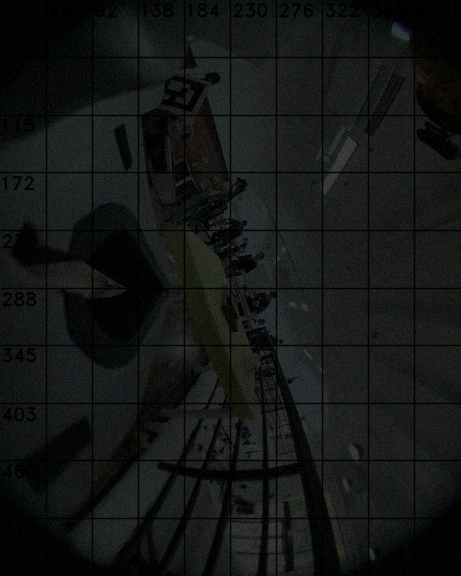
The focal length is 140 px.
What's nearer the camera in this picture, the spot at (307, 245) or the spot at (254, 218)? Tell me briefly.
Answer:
Looks like the spot at (307, 245).
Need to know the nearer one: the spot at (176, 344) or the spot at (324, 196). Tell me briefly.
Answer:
The spot at (176, 344), by the look of it.
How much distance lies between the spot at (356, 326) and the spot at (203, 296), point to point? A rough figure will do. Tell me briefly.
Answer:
I'd say 3.9 meters.
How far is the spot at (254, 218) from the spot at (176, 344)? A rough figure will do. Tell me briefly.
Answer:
4.9 meters
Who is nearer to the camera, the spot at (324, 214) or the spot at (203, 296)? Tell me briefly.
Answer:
The spot at (203, 296) is closer to the camera.
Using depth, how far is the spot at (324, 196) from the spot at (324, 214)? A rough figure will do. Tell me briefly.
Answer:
Looks like 0.5 meters.
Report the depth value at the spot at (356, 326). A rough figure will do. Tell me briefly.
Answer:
It's 2.6 meters away.
